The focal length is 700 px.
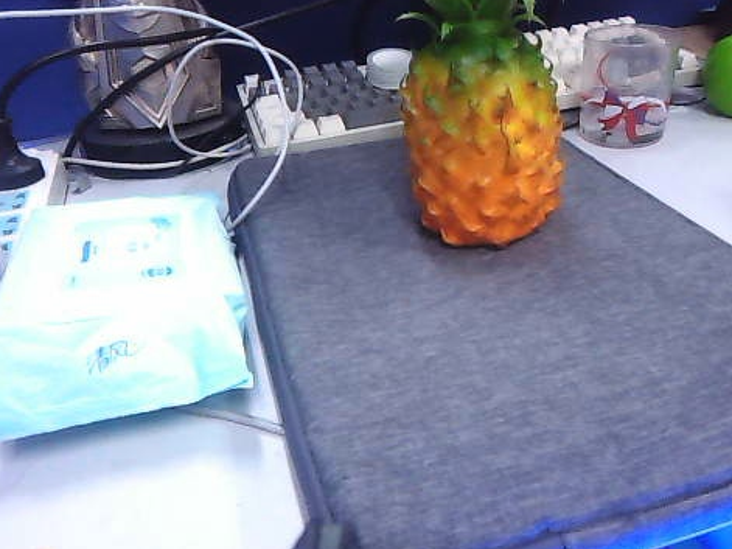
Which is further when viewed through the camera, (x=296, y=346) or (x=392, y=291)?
(x=392, y=291)

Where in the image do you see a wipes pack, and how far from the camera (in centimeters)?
(106, 308), 34.3 centimeters

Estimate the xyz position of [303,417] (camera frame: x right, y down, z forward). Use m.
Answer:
(-0.027, 0.062, 0.308)

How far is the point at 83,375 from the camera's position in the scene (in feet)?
1.05

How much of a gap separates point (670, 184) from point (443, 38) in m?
0.25

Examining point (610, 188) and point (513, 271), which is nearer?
point (513, 271)

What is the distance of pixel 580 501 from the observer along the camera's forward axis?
0.25m

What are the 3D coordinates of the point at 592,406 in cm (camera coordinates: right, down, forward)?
(9.6, 5.6, 29.7)

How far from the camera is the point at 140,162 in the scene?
0.62 m

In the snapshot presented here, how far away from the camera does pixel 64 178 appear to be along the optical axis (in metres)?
0.59

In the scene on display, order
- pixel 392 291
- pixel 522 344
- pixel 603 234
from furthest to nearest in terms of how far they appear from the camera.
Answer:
pixel 603 234
pixel 392 291
pixel 522 344

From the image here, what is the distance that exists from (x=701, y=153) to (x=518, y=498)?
1.437 ft

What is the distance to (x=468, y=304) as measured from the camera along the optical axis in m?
0.38

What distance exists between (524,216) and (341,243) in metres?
0.12

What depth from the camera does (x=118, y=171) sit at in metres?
0.62

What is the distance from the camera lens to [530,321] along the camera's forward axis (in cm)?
35.7

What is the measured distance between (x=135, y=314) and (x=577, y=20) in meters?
0.66

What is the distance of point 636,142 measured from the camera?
1.986 ft
